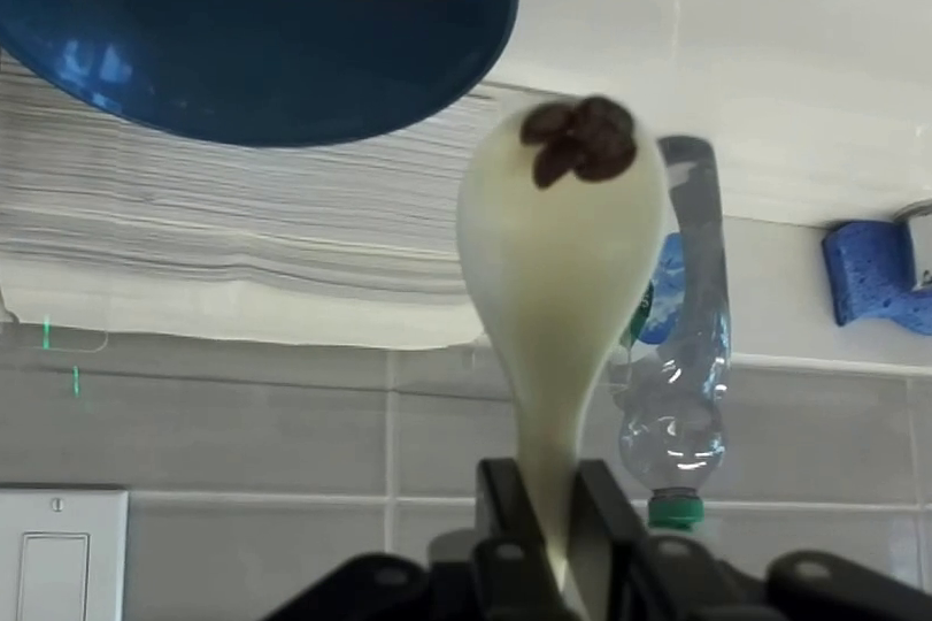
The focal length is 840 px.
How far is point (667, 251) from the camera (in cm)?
46.4
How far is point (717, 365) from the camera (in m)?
0.465
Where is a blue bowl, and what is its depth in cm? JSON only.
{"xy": [271, 66], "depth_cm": 34.3}
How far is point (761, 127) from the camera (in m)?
0.471
